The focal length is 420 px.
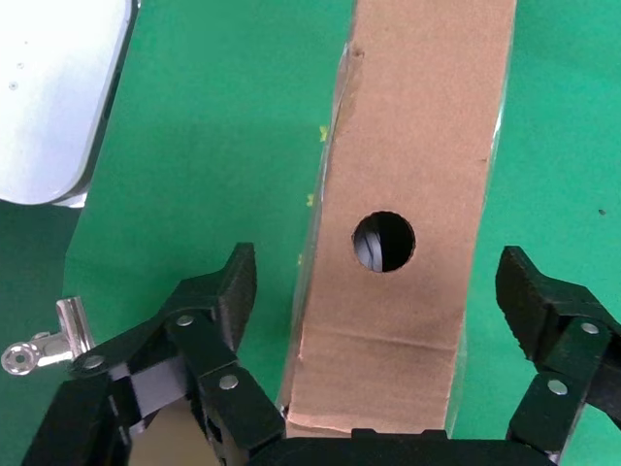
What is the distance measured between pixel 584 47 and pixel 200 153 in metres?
0.35

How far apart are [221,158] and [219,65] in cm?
7.6

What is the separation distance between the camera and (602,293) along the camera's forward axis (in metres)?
0.35

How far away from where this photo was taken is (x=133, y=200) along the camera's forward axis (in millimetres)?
364

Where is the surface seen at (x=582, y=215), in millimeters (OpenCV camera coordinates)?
(242, -16, 353)

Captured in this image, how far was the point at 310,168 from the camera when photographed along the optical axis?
35.0 centimetres

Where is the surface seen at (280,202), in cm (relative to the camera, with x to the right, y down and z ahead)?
(-2.3, -2.5, 35.3)

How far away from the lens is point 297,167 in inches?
13.82

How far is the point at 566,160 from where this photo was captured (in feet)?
1.16

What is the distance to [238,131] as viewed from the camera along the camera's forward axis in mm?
355

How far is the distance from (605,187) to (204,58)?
1.191 feet

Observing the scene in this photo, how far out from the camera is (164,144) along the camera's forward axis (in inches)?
14.20

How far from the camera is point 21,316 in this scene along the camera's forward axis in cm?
39.6

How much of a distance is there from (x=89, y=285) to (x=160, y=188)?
100 millimetres
